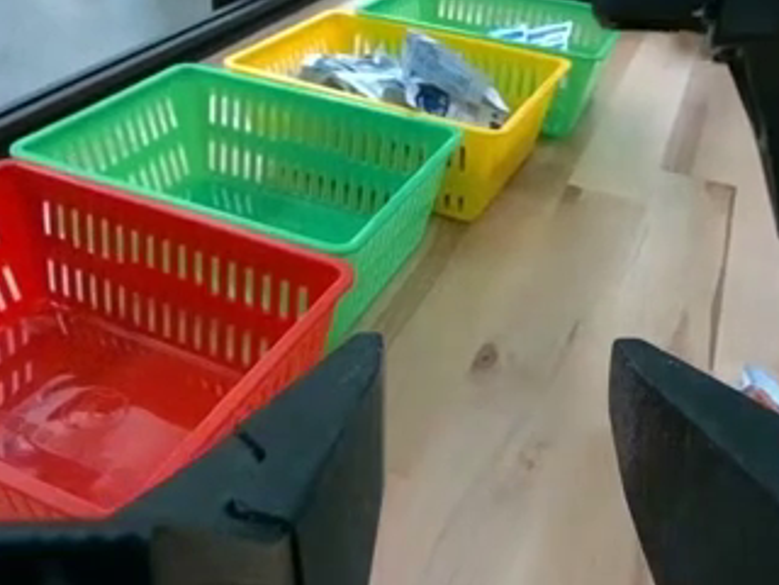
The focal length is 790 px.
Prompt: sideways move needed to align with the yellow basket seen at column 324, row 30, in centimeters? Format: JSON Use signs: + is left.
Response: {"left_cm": 8.2}

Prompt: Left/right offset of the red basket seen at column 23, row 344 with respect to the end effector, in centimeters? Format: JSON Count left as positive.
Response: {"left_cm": 17.3}

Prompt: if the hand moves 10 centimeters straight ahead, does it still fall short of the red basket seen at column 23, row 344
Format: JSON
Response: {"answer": true}

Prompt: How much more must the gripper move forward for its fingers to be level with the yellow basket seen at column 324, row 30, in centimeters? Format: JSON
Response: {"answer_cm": 42.7}

